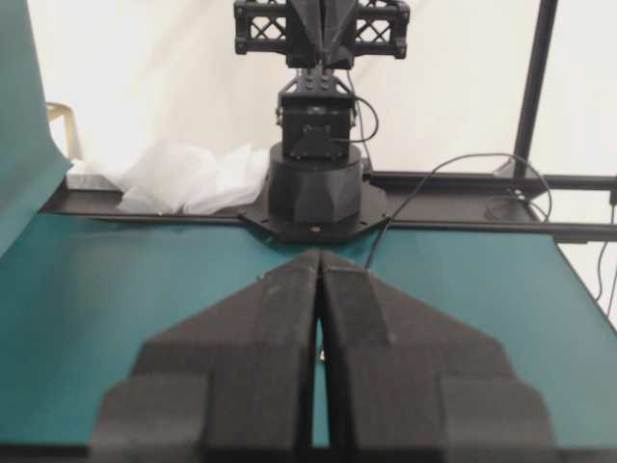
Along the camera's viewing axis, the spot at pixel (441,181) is 88.2 centimeters out.
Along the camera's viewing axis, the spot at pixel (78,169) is 89.4 centimeters out.
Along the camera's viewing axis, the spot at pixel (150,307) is 62.9 centimeters out.
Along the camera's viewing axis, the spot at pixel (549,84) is 118.0 centimeters out.
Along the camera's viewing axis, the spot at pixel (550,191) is 84.2 centimeters out.
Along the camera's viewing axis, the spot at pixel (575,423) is 50.2 centimeters out.
